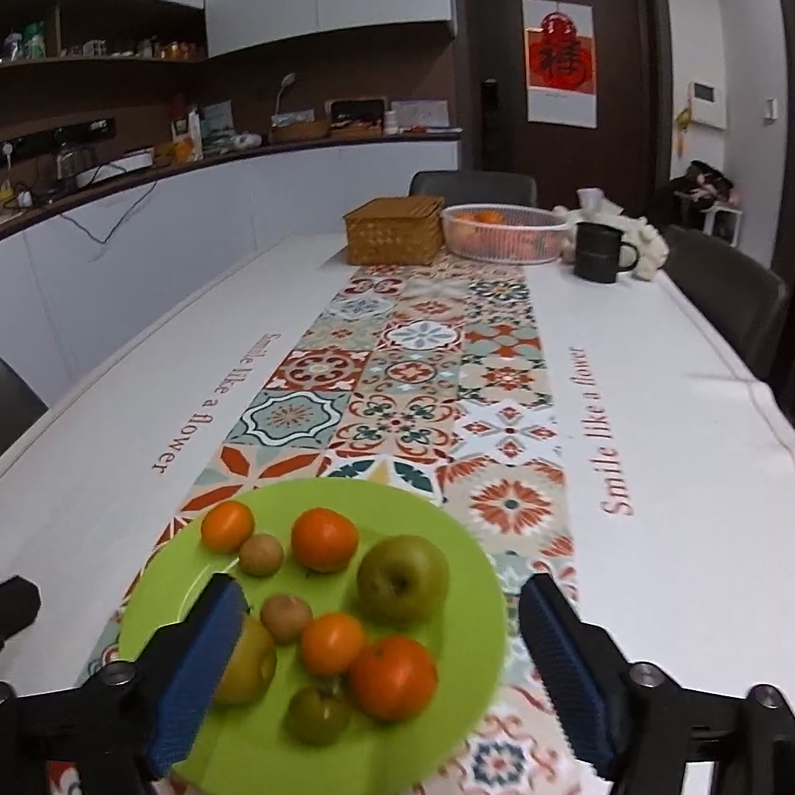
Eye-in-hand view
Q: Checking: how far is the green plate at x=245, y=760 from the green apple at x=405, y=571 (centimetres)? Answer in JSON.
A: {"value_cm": 12.7}
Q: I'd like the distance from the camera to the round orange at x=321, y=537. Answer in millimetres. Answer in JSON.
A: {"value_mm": 265}
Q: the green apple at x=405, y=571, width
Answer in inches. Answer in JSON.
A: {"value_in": 1.9}
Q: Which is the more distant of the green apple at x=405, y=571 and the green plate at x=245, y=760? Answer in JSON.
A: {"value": "green apple"}
